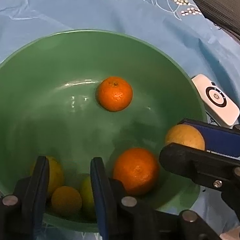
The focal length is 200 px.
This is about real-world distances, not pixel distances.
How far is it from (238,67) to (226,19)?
0.232 meters

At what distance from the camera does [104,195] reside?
0.085m

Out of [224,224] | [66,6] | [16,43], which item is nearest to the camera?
[224,224]

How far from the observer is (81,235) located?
165 mm

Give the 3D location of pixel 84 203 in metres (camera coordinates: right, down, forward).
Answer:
(-0.028, 0.073, 0.162)

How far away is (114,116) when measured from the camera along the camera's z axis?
0.244 m

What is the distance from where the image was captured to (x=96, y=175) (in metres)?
0.100

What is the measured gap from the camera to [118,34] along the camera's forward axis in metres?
0.218

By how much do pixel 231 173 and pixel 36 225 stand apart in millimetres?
95

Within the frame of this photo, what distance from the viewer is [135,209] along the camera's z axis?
76 millimetres

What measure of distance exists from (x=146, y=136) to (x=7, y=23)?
0.329 metres

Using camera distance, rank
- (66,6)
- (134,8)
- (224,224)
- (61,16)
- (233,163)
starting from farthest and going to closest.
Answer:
1. (134,8)
2. (66,6)
3. (61,16)
4. (224,224)
5. (233,163)

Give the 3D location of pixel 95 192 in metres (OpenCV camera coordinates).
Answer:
(-0.011, 0.037, 0.096)

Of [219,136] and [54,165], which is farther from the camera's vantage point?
[54,165]

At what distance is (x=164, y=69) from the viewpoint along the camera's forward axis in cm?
21.6

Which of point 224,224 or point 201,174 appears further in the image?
point 224,224

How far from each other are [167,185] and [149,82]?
125 millimetres

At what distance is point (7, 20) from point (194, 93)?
1.183 feet

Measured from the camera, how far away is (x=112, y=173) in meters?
0.204

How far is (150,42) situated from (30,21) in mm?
241

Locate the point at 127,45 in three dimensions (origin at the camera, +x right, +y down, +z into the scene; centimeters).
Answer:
(1.2, -8.6, 22.3)

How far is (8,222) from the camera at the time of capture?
0.196 ft
